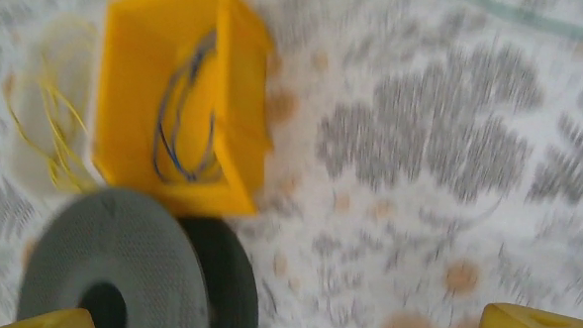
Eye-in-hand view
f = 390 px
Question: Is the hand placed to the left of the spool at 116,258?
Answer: nope

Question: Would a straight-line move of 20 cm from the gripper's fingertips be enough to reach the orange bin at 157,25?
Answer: nope

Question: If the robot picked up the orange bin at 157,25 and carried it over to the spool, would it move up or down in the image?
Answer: down

